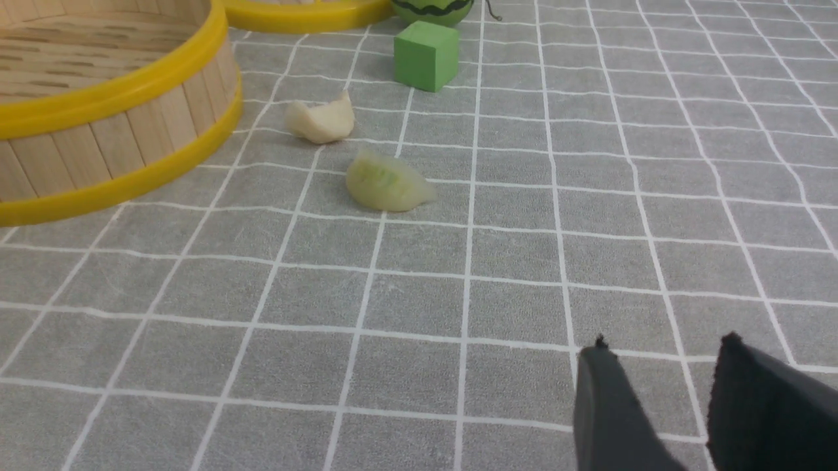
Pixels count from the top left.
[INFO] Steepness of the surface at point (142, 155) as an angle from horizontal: 89 degrees
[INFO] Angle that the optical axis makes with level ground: 42 degrees
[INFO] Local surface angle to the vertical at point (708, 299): 90 degrees
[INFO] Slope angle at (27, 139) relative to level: 87 degrees
